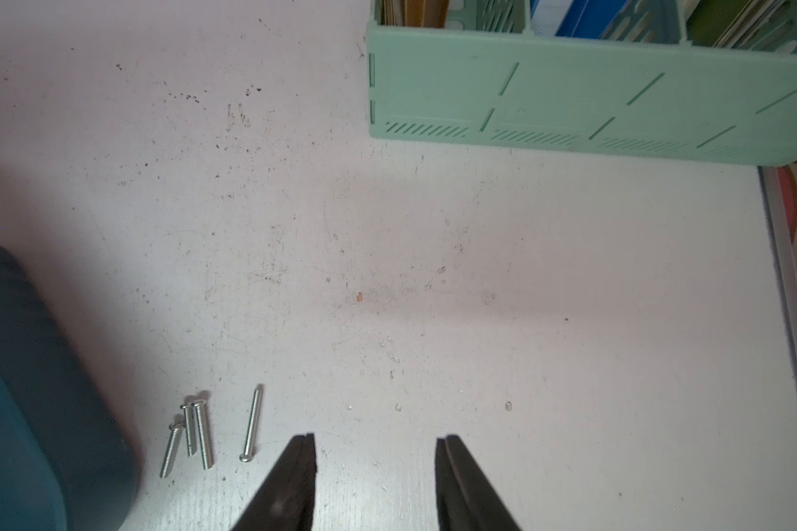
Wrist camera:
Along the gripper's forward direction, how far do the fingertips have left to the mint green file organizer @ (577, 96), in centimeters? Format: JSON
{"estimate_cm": 15.7}
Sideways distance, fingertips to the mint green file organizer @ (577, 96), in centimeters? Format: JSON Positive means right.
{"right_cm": 12.0}
